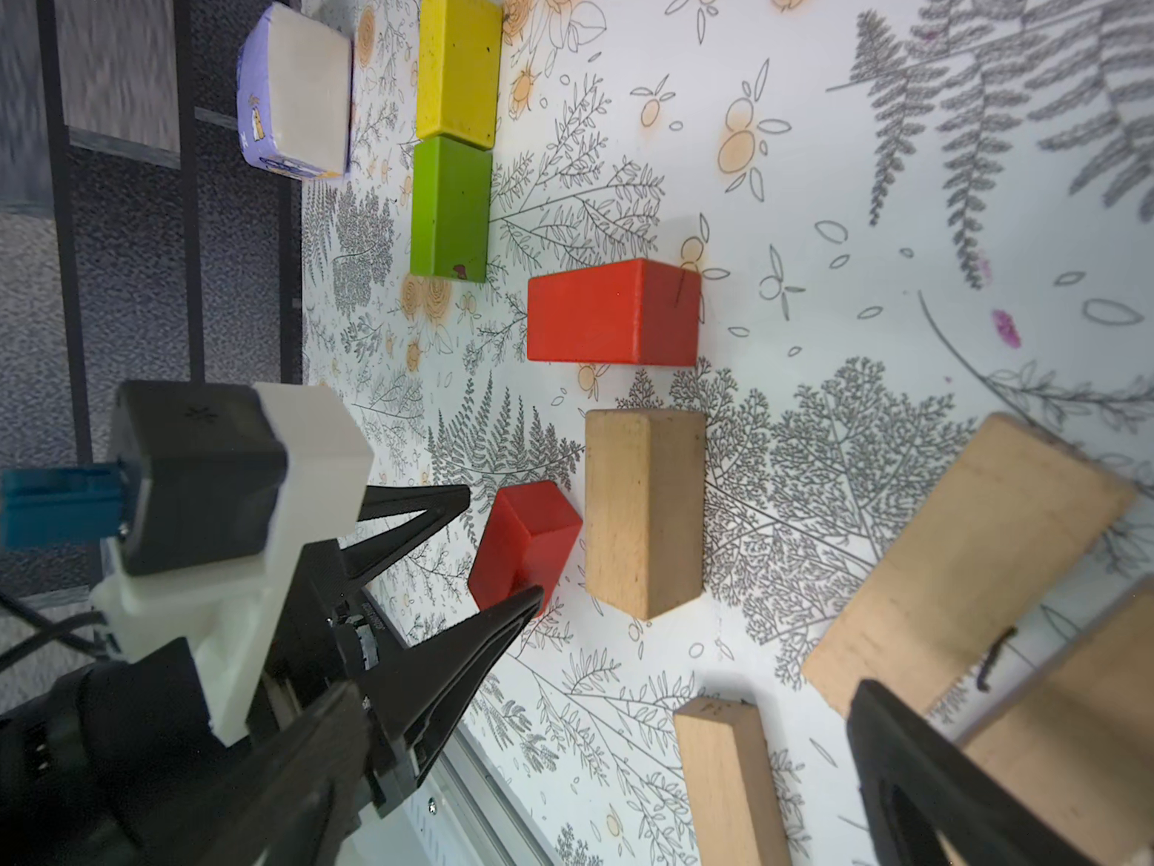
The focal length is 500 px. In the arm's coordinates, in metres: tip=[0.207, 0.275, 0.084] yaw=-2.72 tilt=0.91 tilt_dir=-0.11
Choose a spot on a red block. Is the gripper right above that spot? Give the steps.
Red block: pixel (619, 311)
Where the gripper would land: (796, 603)
Error right in the picture ≈ -0.043 m
Error up in the picture ≈ 0.081 m
Picture right, in the arm's axes = (cos(yaw), sin(yaw)) = (cos(-2.72), sin(-2.72)) = (-0.912, -0.409)
Picture up, in the arm's axes = (-sin(yaw), cos(yaw)) = (0.409, -0.912)
Move = error right × picture right + error up × picture up = -0.043 × (-0.912, -0.409) + 0.081 × (0.409, -0.912) = (0.072, -0.056) m
Target = tip + move = (0.207, 0.275) + (0.072, -0.056) = (0.279, 0.219) m
Length of the move = √(0.072² + (-0.056)²) = 0.091 m
Lined up (within 0.02 m)? 0.091 ≥ 0.02, so no
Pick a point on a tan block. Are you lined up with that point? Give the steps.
Tan block: pixel (644, 508)
Where the gripper would land: (796, 603)
Error right in the picture ≈ -0.033 m
Error up in the picture ≈ 0.025 m
Picture right, in the arm's axes = (cos(yaw), sin(yaw)) = (cos(-2.72), sin(-2.72)) = (-0.912, -0.409)
Picture up, in the arm's axes = (-sin(yaw), cos(yaw)) = (0.409, -0.912)
Move = error right × picture right + error up × picture up = -0.033 × (-0.912, -0.409) + 0.025 × (0.409, -0.912) = (0.040, -0.009) m
Target = tip + move = (0.207, 0.275) + (0.040, -0.009) = (0.247, 0.266) m
Length of the move = √(0.040² + (-0.009)²) = 0.041 m
Lined up (within 0.02 m)? 0.041 ≥ 0.02, so no
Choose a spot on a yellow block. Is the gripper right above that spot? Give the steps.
Yellow block: pixel (461, 21)
Where the gripper would land: (796, 603)
Error right in the picture ≈ -0.155 m
Error up in the picture ≈ 0.220 m
Picture right, in the arm's axes = (cos(yaw), sin(yaw)) = (cos(-2.72), sin(-2.72)) = (-0.912, -0.409)
Picture up, in the arm's axes = (-sin(yaw), cos(yaw)) = (0.409, -0.912)
Move = error right × picture right + error up × picture up = -0.155 × (-0.912, -0.409) + 0.220 × (0.409, -0.912) = (0.231, -0.137) m
Target = tip + move = (0.207, 0.275) + (0.231, -0.137) = (0.438, 0.138) m
Length of the move = √(0.231² + (-0.137)²) = 0.269 m
Lined up (within 0.02 m)? 0.269 ≥ 0.02, so no
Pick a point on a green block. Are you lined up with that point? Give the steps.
Green block: pixel (451, 166)
Where the gripper would land: (796, 603)
Error right in the picture ≈ -0.167 m
Error up in the picture ≈ 0.161 m
Picture right, in the arm's axes = (cos(yaw), sin(yaw)) = (cos(-2.72), sin(-2.72)) = (-0.912, -0.409)
Picture up, in the arm's axes = (-sin(yaw), cos(yaw)) = (0.409, -0.912)
Move = error right × picture right + error up × picture up = -0.167 × (-0.912, -0.409) + 0.161 × (0.409, -0.912) = (0.218, -0.079) m
Target = tip + move = (0.207, 0.275) + (0.218, -0.079) = (0.425, 0.196) m
Length of the move = √(0.218² + (-0.079)²) = 0.232 m
Lined up (within 0.02 m)? 0.232 ≥ 0.02, so no
